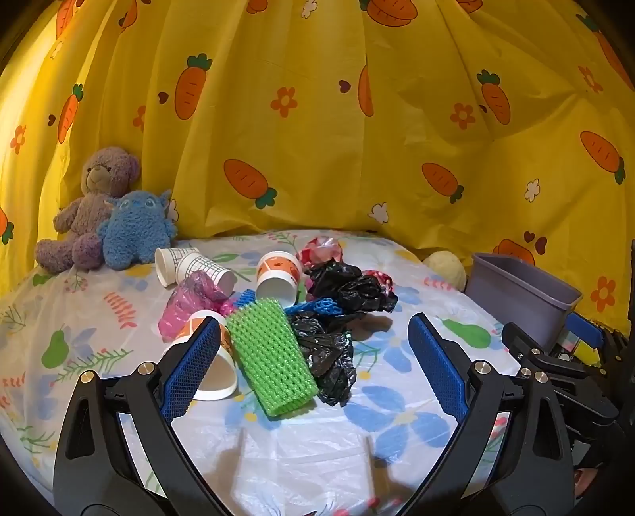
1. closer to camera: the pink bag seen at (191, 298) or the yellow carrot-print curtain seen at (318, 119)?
The pink bag.
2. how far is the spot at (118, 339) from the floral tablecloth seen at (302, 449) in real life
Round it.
0.26 metres.
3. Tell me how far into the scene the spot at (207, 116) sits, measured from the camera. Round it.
0.42 metres.
